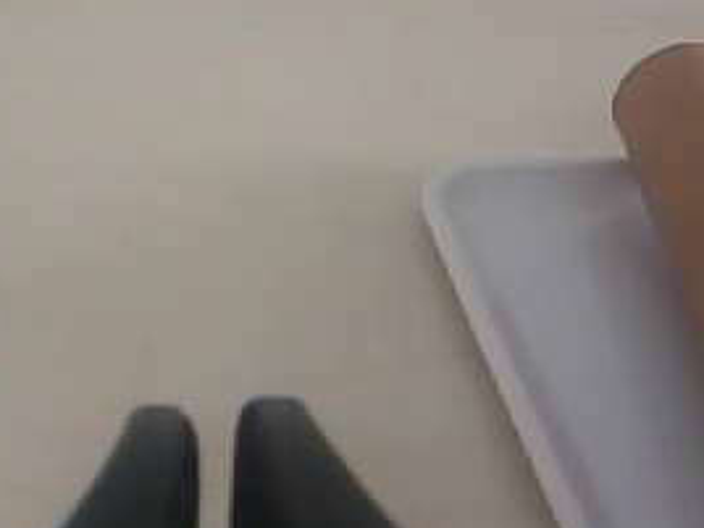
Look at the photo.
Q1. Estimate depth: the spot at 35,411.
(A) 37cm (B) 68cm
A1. (A) 37cm

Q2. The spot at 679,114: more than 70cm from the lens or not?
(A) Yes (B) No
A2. (B) No

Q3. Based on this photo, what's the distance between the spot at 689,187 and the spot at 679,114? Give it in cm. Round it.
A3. 4cm.

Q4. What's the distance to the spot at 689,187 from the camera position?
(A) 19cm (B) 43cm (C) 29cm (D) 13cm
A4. (B) 43cm

